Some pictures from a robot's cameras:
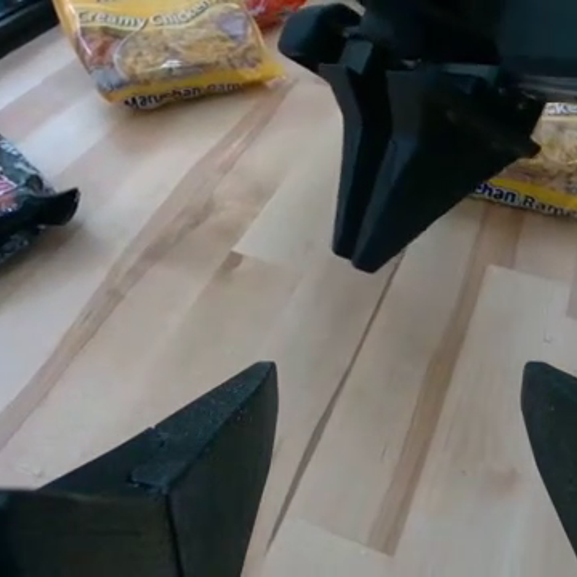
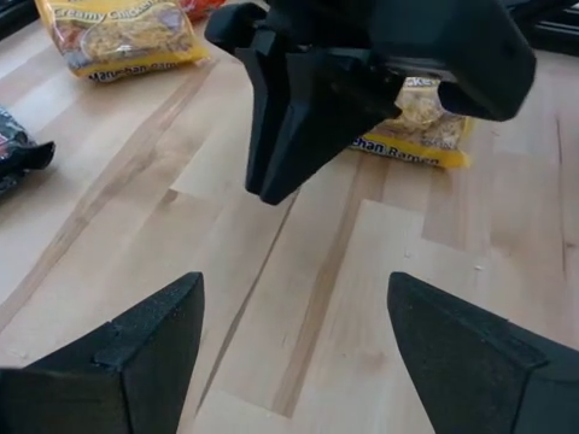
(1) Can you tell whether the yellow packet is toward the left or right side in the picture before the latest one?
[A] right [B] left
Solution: [B] left
